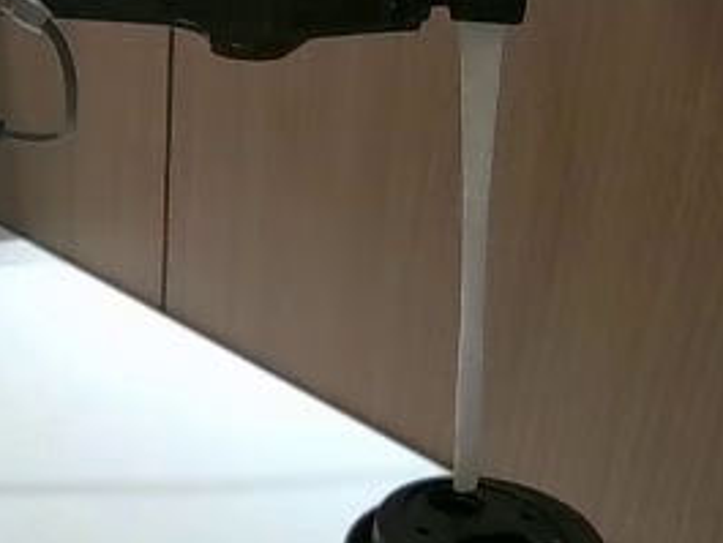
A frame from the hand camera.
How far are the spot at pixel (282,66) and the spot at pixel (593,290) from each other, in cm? Approximately 24.0 cm
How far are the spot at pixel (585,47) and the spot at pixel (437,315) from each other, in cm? Approximately 16.4 cm
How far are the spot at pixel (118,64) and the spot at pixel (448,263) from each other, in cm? Approximately 31.9 cm
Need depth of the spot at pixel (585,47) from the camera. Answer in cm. Approximately 50.9 cm
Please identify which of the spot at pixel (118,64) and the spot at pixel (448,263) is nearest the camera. The spot at pixel (448,263)
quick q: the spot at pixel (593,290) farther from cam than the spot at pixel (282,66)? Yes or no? No
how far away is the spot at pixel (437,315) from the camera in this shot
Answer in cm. Approximately 59.9 cm
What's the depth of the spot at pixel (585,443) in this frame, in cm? Approximately 54.4 cm
